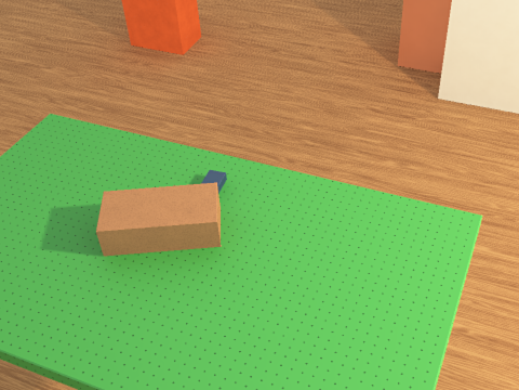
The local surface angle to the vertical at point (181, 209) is 90 degrees.
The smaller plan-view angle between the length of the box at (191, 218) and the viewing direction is 90 degrees.
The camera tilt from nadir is 49 degrees.
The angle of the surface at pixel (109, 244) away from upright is 0 degrees.
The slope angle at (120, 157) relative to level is 0 degrees.
